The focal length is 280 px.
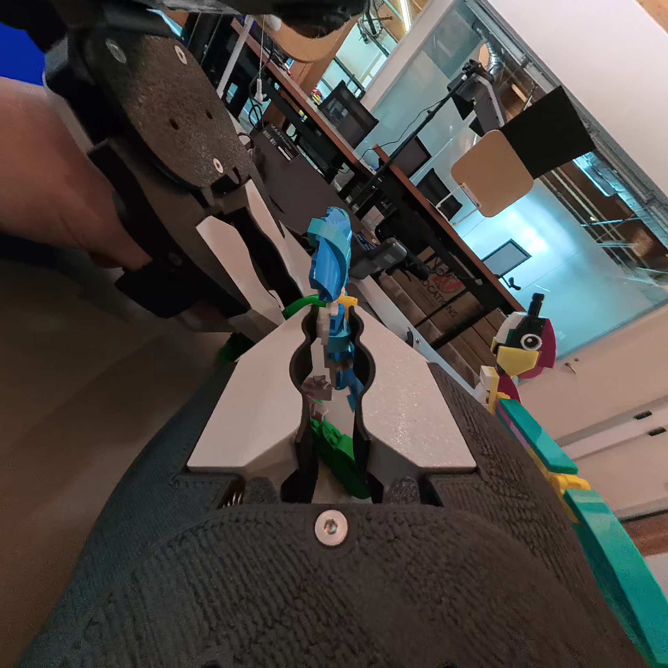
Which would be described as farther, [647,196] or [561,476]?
[647,196]

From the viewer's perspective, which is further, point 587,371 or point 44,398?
point 587,371

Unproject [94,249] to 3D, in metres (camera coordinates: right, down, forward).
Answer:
(-0.097, -0.034, 0.113)

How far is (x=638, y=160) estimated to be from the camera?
8.666ft

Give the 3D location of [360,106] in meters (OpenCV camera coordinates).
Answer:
(0.202, -1.727, 2.132)

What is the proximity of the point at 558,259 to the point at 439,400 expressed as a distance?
405.6 centimetres

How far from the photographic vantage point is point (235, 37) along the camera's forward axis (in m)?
1.604

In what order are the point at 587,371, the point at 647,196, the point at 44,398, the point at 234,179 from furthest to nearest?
the point at 587,371, the point at 647,196, the point at 234,179, the point at 44,398

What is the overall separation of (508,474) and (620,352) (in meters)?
4.451

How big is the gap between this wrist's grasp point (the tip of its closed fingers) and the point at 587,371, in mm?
4403

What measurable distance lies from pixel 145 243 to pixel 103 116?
0.124 ft

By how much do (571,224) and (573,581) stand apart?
13.500 feet

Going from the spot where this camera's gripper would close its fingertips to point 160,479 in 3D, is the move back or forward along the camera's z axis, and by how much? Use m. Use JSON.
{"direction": "back", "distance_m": 0.092}

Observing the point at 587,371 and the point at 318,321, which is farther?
the point at 587,371

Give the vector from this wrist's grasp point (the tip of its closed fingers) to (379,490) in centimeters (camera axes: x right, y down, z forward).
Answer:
(2.8, 10.8, 1.6)

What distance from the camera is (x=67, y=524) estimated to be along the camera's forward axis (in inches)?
3.85

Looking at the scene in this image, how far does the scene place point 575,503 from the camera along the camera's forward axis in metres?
0.075

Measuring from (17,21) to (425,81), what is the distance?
14.160 feet

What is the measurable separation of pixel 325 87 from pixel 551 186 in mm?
3363

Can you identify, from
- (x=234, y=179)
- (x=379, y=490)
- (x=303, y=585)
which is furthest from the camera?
(x=379, y=490)

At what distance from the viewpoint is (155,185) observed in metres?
0.094

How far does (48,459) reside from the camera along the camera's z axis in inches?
4.10

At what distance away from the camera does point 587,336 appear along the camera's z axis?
3.270 meters

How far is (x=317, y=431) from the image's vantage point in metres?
0.188

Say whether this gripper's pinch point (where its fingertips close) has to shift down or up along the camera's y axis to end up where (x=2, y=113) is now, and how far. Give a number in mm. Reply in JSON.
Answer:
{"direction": "up", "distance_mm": 59}

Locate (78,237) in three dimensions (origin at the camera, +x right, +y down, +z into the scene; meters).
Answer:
(-0.098, -0.037, 0.108)

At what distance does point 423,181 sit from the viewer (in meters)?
2.275
